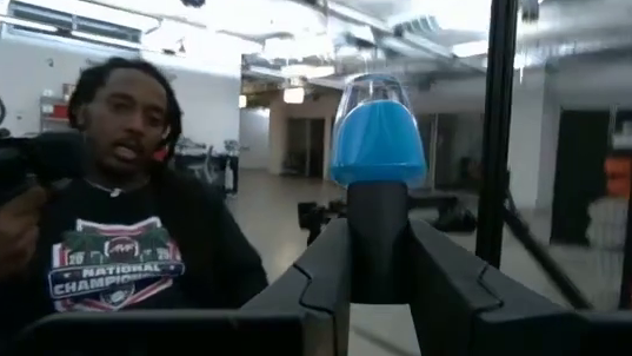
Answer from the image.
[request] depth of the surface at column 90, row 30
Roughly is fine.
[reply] about 465 centimetres
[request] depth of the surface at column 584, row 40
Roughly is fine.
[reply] about 390 centimetres
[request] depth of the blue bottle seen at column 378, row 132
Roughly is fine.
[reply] about 9 centimetres
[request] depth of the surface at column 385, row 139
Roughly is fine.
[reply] about 9 centimetres
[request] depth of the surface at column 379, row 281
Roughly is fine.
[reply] about 9 centimetres
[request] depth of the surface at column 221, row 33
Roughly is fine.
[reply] about 514 centimetres
